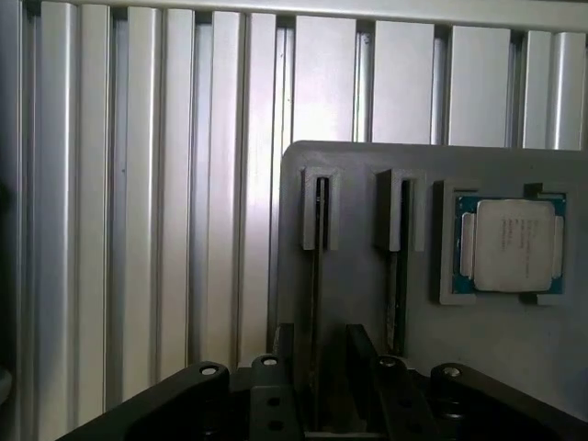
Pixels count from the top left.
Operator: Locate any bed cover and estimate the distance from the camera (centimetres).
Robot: Not in view
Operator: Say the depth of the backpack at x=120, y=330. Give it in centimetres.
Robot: Not in view
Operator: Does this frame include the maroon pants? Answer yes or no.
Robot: No
Operator: How far is the surface at x=435, y=340 from where the picture was taken? Give it in centimetres.
Robot: 17.7 centimeters
Operator: Where in the image do you see a gray holder, and how far from the camera (in centimetres)?
Robot: x=496, y=354, 17.9 centimeters
